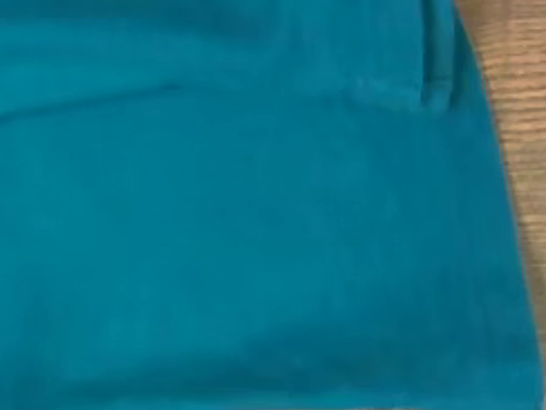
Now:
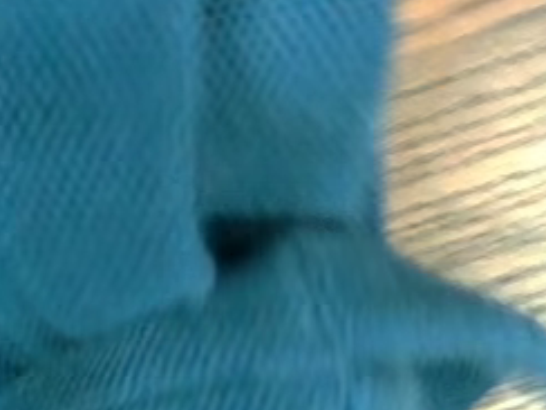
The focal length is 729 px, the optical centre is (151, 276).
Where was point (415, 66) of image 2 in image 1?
out of view
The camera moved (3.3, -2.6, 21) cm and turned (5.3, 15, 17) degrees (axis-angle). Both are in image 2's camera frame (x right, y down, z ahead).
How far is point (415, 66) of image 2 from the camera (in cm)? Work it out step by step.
Match in image 1: out of view, so can't triangulate
Depth by eye ≈ 9.2 cm
